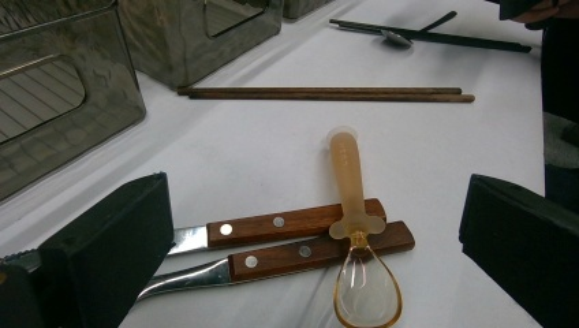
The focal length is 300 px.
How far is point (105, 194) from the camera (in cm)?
16.5
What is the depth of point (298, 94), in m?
0.243
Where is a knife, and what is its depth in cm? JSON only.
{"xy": [306, 222], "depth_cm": 15.8}
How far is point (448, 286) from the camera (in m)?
0.154
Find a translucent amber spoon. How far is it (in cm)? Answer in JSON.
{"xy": [366, 290], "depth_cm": 12.9}
